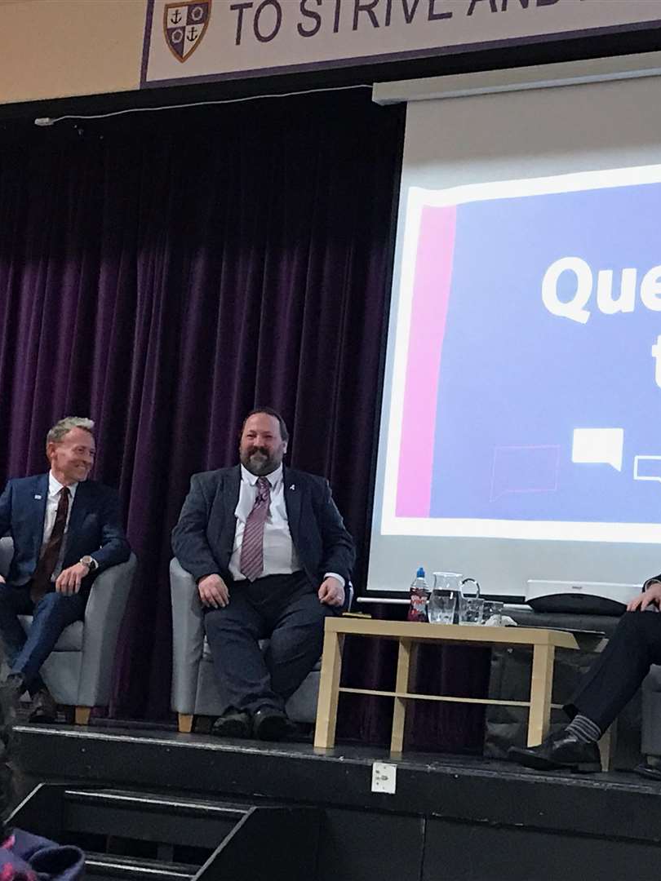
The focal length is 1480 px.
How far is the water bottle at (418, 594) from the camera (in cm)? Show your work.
Edges: (420, 566), (417, 621)
Real size ≈ 15.5 cm
Apparent size = sqrt((420 - 417)^2 + (621 - 566)^2) = 55 px
Distance = focal length * real size / apparent size = 1480 * 15.5 / 55 = 417.1 cm
